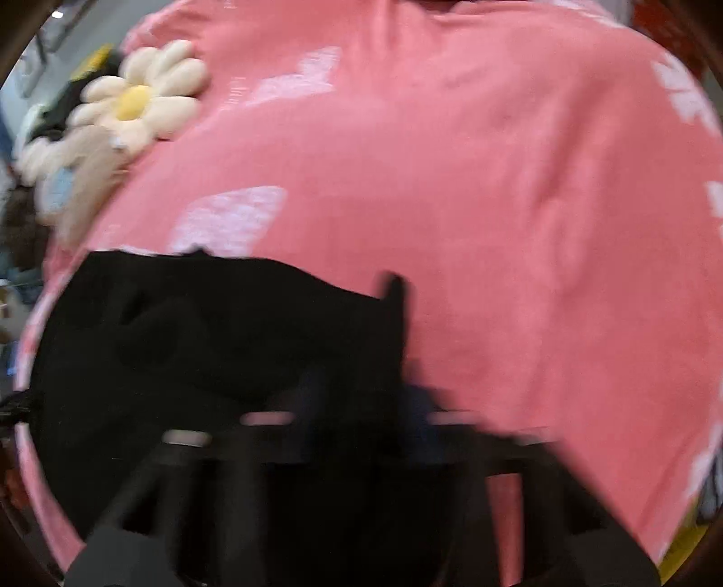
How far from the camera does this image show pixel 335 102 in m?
0.346

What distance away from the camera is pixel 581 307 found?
0.158 m

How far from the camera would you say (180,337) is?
0.128m

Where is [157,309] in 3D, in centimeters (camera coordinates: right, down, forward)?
(-12.4, 1.0, 13.7)

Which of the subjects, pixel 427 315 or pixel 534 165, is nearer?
pixel 427 315

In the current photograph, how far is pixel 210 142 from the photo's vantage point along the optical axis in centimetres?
32.6

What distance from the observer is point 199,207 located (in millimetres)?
218

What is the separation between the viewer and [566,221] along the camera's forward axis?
17.5cm

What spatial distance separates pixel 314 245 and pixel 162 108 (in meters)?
0.790

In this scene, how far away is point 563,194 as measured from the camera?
7.03 inches

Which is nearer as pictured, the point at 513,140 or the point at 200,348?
the point at 200,348

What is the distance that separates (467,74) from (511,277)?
312mm

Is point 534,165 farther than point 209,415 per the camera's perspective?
Yes

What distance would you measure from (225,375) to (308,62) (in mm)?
708

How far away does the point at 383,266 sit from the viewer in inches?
6.81

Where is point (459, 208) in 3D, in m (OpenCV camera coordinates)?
(0.079, -0.067, 0.206)
